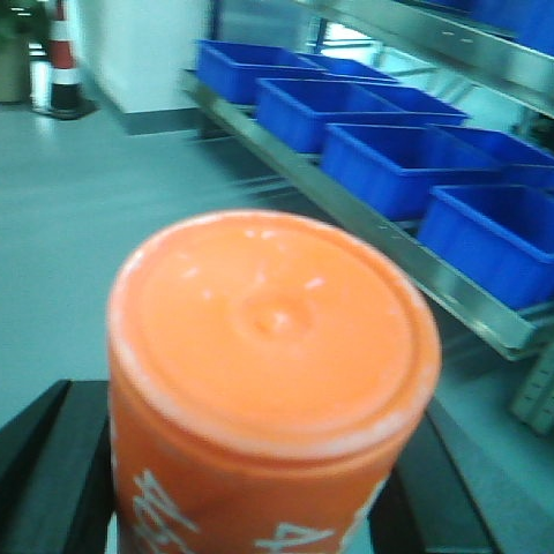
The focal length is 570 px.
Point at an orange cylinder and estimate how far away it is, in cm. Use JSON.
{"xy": [274, 349], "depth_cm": 8.6}
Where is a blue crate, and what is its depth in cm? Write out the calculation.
Location: (389, 166)
Edge pixels: (322, 170), (499, 177)
Span in pixels = √((499 − 322)² + (177 − 170)²) = 177 px
Real span ≈ 54.2 cm
Distance from the camera = focal length × real span / span in pixels = 570 × 54.2 / 177 = 174.5 cm
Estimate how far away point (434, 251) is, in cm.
151.3
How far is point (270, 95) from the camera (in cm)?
205.2
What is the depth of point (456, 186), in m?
1.53
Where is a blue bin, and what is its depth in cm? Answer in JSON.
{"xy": [531, 166], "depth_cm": 184.2}
